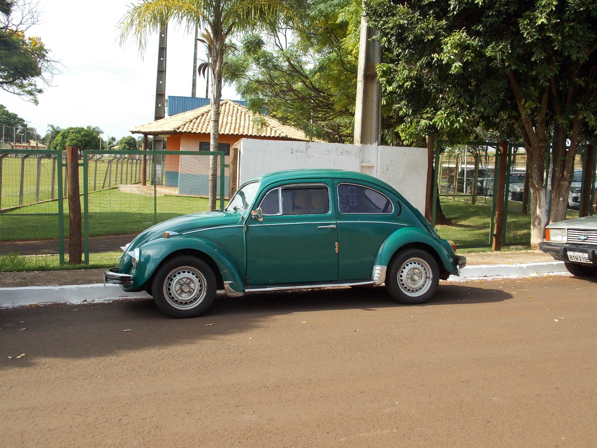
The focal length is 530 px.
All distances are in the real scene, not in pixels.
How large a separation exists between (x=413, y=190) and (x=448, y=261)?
13.4ft

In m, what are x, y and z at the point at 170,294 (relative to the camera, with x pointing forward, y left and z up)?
(5.98, 1.45, -0.80)

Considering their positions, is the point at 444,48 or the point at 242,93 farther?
the point at 242,93

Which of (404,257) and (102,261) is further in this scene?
(102,261)

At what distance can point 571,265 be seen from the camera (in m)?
8.95

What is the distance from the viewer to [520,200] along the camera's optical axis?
51.8ft

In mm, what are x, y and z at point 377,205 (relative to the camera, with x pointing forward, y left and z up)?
(6789, -1023, 234)

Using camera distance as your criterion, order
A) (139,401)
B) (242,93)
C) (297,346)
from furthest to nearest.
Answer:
1. (242,93)
2. (297,346)
3. (139,401)

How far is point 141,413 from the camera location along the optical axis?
366 centimetres

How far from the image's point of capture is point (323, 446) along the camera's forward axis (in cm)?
324

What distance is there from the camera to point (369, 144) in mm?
10523

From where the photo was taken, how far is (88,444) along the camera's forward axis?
3.25 metres

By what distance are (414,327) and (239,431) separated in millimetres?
2846

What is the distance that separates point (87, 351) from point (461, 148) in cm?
2723

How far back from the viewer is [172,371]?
444cm

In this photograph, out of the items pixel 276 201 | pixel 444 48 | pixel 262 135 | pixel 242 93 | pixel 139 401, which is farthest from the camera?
pixel 262 135

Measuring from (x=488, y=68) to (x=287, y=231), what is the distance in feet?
19.1

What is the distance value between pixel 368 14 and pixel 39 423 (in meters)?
9.05

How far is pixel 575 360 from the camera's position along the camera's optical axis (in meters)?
4.75

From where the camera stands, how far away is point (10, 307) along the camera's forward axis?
6.59 meters

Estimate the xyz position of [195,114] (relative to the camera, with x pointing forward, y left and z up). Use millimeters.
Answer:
(29094, 5685, 6067)

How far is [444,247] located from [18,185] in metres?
10.2

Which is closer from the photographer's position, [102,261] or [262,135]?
[102,261]
